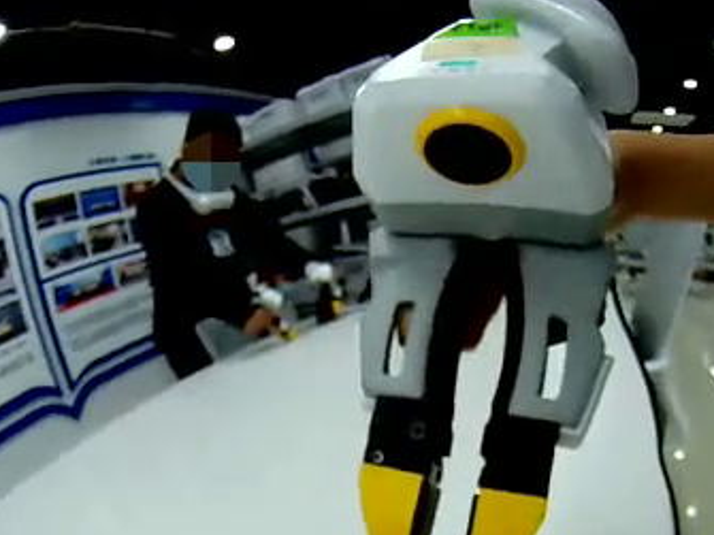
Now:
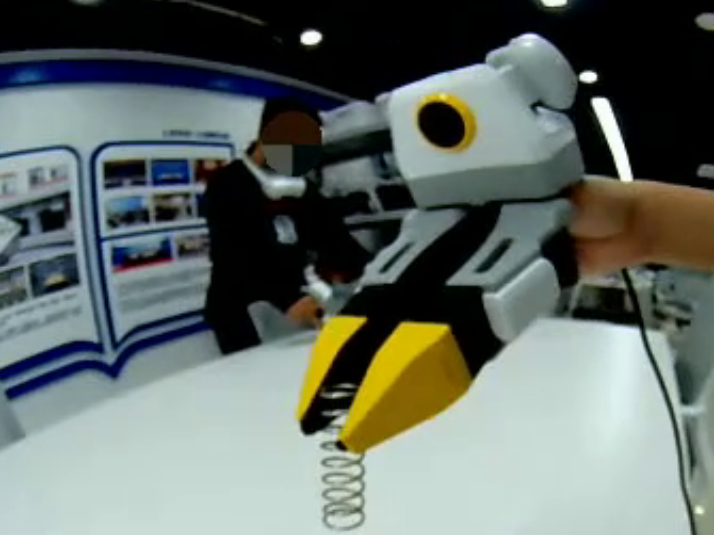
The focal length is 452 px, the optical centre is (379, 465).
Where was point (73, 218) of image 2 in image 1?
[11, 265]
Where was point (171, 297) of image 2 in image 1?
[120, 327]
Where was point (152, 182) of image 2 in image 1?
[84, 214]
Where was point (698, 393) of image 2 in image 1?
[660, 346]
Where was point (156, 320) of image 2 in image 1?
[109, 353]
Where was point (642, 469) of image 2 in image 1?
[612, 442]
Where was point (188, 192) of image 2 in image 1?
[122, 219]
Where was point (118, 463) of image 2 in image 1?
[87, 516]
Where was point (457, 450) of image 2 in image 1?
hidden
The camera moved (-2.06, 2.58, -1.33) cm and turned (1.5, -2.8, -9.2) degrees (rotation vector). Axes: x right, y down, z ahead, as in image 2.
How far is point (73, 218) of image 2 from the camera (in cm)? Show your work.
Same point in image 1: (11, 265)
Lens distortion: too large to triangulate
Depth by eye ~ 155.0 cm
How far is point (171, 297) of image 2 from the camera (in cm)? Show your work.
Same point in image 1: (120, 327)
Lens distortion: too large to triangulate
Depth by eye ~ 216.2 cm
